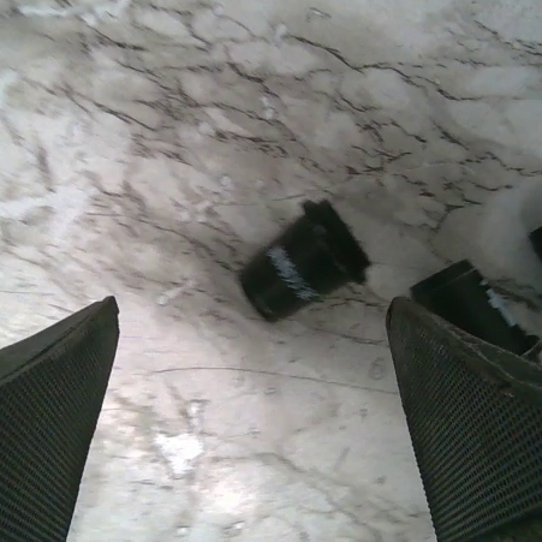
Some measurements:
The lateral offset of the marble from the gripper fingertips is 6.3 cm to the left.
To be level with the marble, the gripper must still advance 8.4 cm.
